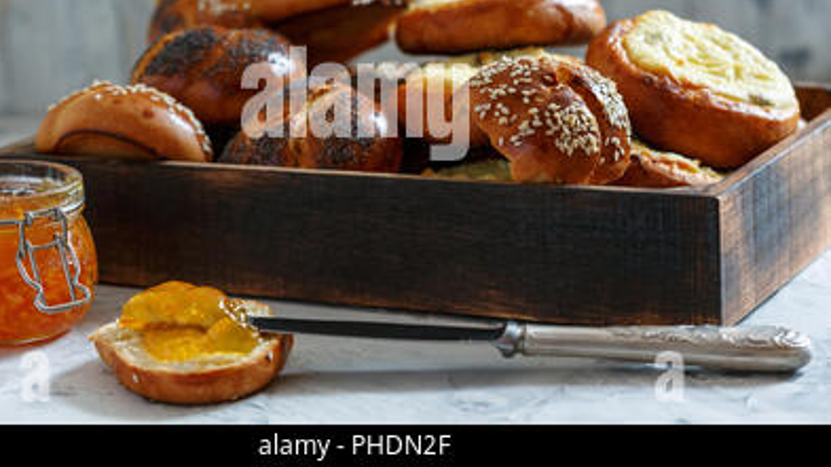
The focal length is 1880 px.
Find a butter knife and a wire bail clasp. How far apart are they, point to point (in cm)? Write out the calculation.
Butter knife: pixel (588, 339), depth ≈ 71.4 cm
Wire bail clasp: pixel (64, 256), depth ≈ 76.0 cm
Offset across the image ≈ 20.9 cm
Depth offset = 76.0 - 71.4 = 4.6 cm
Straight-line distance = √(offset across the image² + depth offset²) = √(20.9² + 4.6²) = 21.4 cm
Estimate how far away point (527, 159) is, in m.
0.757
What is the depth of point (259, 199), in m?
0.808
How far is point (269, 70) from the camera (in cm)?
88.8
